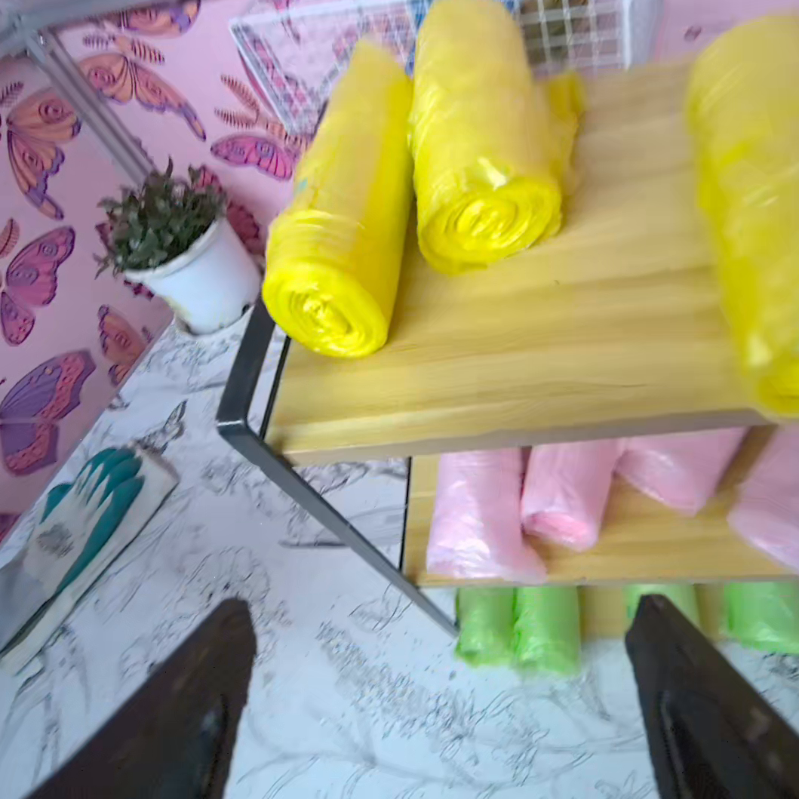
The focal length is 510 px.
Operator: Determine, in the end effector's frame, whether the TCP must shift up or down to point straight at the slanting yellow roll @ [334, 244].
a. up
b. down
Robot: a
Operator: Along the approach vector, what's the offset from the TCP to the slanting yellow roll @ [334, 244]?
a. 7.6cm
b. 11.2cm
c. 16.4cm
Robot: b
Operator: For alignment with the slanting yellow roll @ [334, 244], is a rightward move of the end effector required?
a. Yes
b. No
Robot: b
